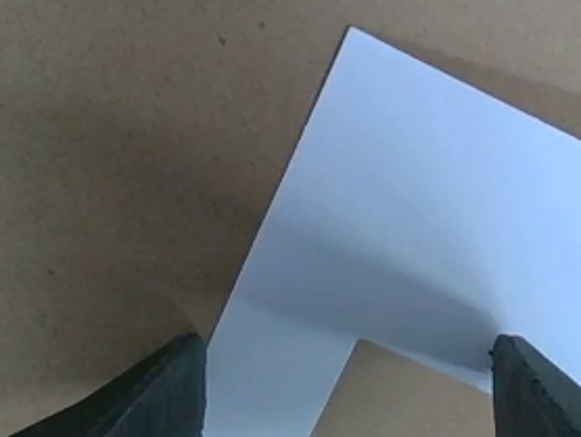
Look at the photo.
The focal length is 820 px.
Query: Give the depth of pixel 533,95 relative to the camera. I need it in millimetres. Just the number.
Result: 147
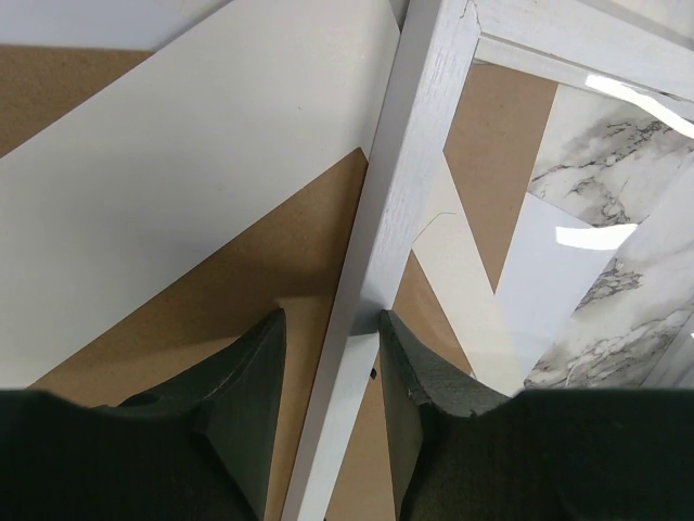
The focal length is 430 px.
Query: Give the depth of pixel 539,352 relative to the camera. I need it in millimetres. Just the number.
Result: 249
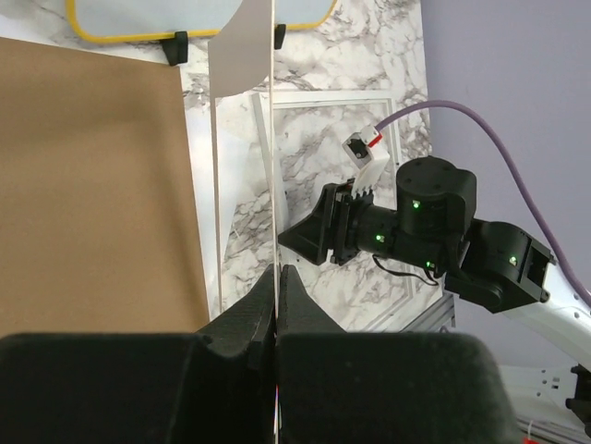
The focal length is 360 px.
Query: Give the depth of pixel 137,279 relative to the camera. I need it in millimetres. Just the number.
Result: 374
